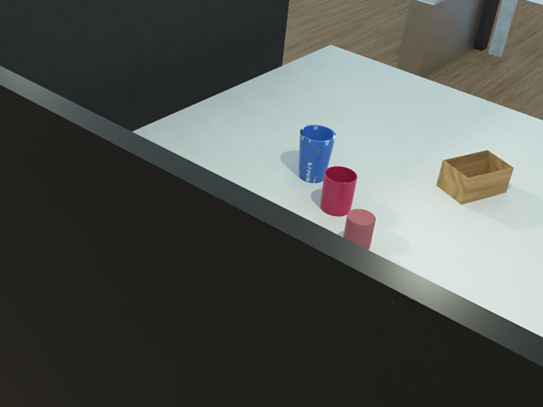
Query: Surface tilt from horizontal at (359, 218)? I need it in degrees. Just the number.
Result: 0
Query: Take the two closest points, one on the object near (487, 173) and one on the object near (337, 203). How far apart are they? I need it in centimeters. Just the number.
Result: 17
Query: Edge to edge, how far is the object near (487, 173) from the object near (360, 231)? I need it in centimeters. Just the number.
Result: 20
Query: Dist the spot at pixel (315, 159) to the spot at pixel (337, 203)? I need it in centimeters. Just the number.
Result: 9
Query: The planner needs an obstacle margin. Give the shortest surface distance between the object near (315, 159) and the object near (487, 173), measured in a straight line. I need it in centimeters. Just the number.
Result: 18
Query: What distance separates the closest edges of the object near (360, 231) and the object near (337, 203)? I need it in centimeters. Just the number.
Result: 5
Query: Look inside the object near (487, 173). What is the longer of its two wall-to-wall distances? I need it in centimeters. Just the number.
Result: 9
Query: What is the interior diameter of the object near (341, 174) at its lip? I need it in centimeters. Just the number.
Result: 5
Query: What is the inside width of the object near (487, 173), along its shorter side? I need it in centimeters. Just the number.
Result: 6
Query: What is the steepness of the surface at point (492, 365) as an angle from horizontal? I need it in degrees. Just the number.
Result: 90
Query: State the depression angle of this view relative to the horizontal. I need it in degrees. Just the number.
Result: 33
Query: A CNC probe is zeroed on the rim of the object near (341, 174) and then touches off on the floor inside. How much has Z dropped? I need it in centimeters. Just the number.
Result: 6
